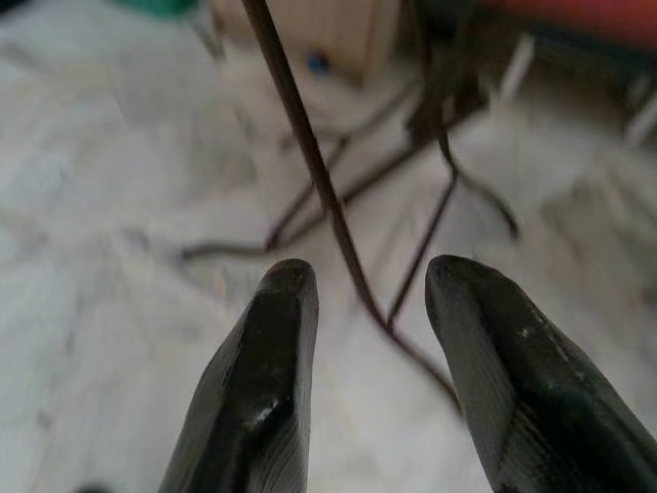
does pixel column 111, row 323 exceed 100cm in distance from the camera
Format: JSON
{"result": false}
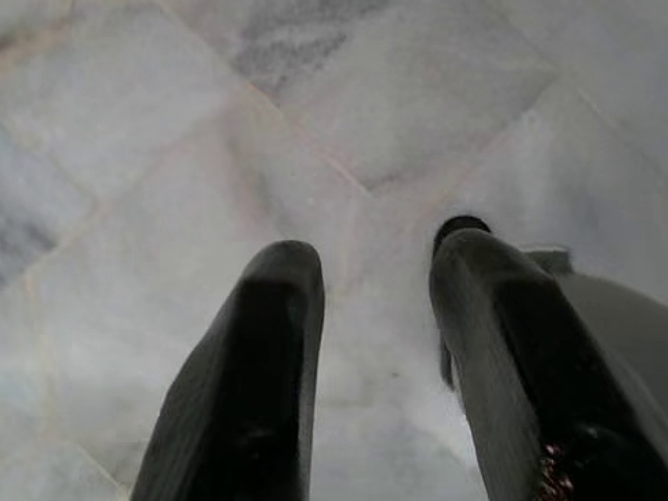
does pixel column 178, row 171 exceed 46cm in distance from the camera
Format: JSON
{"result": true}
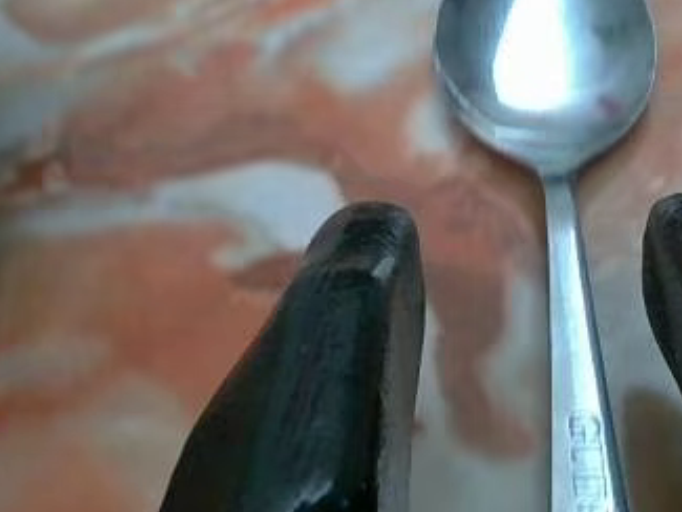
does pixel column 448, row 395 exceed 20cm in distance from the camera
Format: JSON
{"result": false}
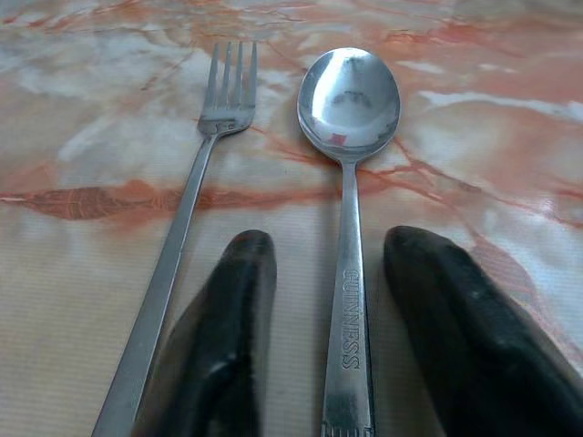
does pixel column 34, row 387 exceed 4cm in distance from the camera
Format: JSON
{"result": true}
